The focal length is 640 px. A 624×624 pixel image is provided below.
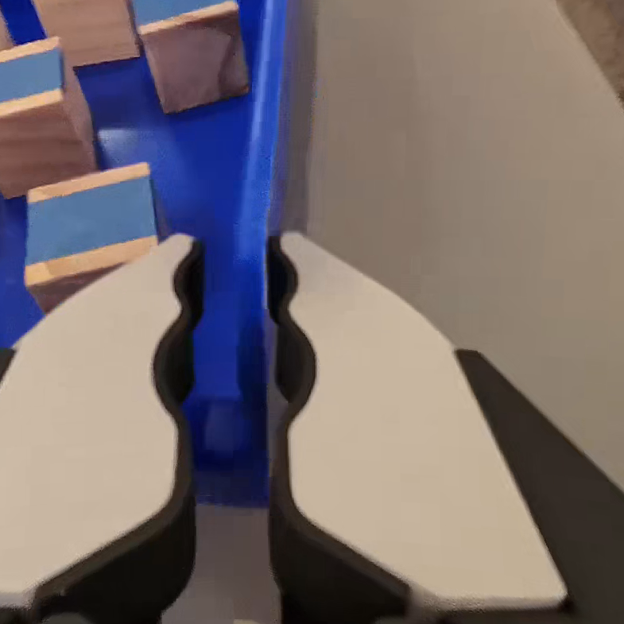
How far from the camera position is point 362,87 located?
0.27m

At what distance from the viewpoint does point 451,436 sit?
84mm

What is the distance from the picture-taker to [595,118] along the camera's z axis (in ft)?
0.83

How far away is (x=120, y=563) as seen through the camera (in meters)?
0.07

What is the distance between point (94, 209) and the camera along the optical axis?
18.1 cm

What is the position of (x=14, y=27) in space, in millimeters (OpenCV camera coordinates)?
(-152, -145, 304)

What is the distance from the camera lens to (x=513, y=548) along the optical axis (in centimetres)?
7.1

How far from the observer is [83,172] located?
238 millimetres

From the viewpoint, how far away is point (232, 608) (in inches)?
6.38

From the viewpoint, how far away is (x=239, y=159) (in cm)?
24.7
